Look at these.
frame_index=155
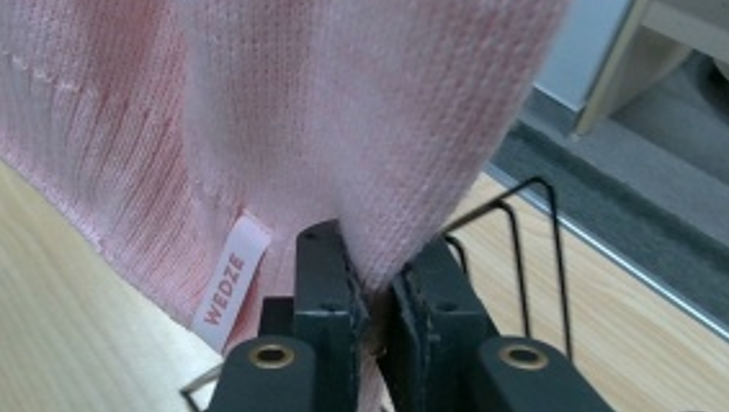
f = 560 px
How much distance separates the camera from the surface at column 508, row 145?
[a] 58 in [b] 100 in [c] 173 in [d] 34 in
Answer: a
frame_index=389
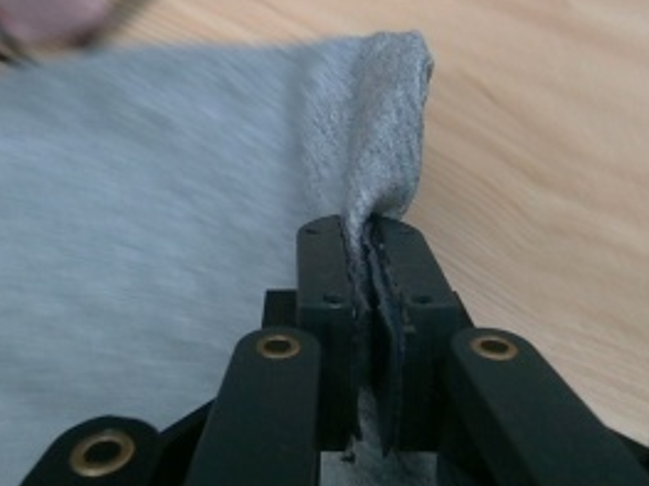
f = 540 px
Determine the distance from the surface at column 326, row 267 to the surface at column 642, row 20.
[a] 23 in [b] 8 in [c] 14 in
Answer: b
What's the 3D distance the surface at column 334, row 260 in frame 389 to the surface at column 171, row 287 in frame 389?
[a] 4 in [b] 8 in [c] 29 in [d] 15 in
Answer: a
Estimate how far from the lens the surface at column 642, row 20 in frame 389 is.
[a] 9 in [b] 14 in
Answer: a
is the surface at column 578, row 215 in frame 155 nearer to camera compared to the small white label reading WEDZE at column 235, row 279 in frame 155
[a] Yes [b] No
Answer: b
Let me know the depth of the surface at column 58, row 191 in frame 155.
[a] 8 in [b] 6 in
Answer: b
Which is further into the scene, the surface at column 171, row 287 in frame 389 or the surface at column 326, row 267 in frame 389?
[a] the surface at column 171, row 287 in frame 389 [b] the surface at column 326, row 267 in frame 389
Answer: a
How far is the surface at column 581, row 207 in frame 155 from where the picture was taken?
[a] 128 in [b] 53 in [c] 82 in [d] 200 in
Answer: b
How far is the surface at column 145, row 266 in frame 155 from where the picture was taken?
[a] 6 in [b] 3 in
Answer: a
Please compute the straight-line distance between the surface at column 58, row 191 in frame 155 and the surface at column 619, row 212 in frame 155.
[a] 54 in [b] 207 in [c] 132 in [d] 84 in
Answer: a
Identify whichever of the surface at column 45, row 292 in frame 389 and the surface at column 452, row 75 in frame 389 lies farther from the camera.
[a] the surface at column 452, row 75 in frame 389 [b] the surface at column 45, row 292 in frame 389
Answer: a
